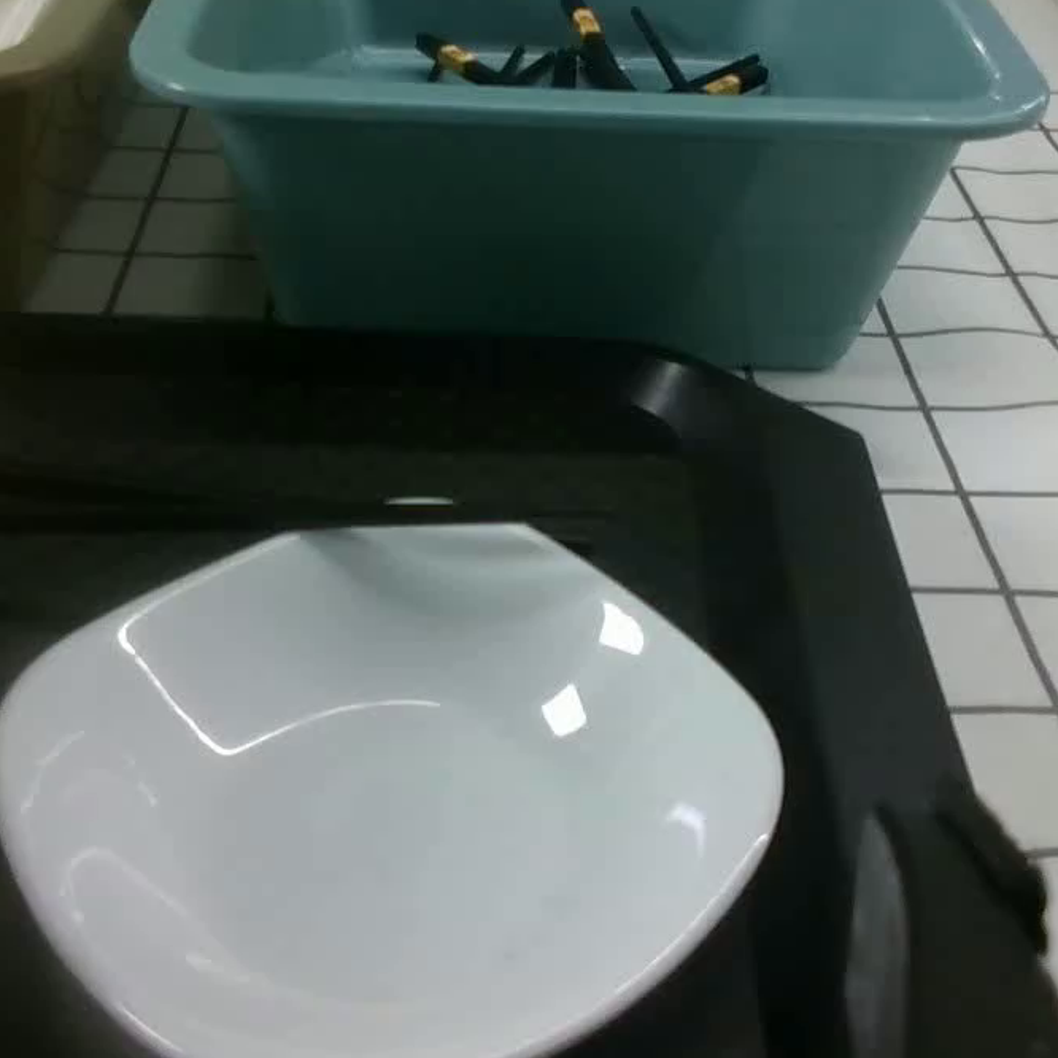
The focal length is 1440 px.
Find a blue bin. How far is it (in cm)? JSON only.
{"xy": [683, 221], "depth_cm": 36.8}
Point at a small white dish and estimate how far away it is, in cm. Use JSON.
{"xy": [386, 774], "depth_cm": 27.8}
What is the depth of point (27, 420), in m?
0.373
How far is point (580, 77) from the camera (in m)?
0.552
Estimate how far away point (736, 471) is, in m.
0.351
